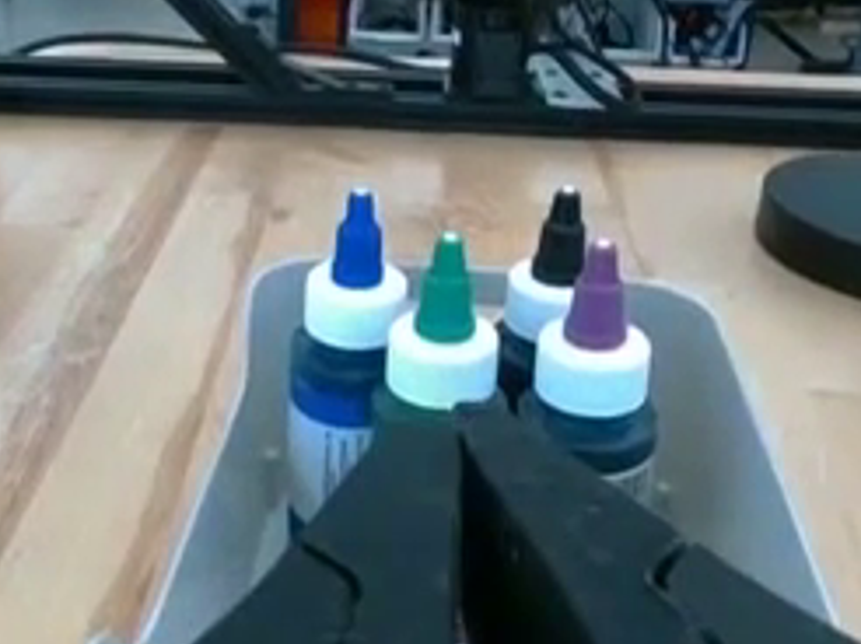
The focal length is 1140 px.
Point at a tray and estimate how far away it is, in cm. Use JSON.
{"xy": [722, 495], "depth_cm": 28.8}
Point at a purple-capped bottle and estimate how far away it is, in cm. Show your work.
Position in the image: (589, 404)
Opposite edges: (537, 369), (649, 369)
Span in the image = 649 - 537 = 112 px
True span ≈ 2.7 cm
Distance = focal length · true span / span in the image = 1140 · 2.7 / 112 = 27.5 cm
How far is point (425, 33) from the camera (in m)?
2.339
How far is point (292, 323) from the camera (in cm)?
34.4
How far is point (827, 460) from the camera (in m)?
0.406
